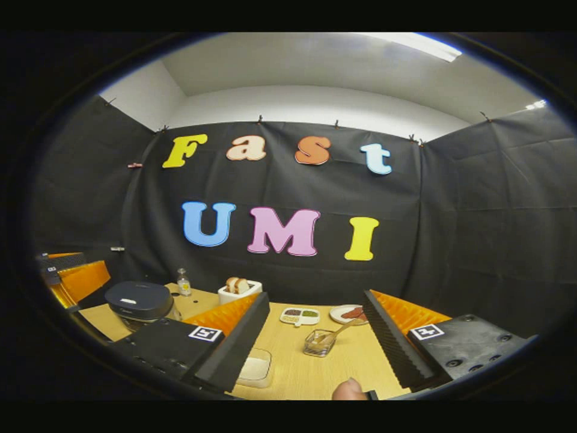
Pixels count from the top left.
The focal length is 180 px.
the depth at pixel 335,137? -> ~34.5 inches
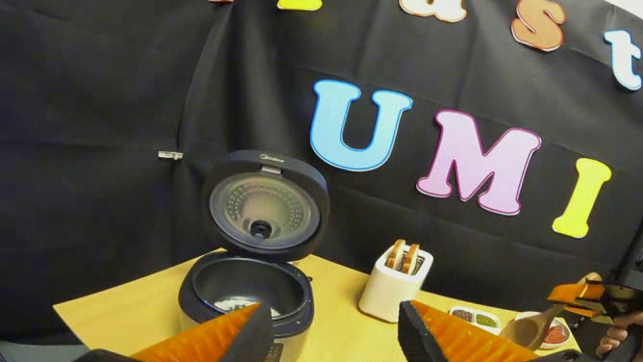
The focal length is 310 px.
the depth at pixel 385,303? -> ~27.5 inches
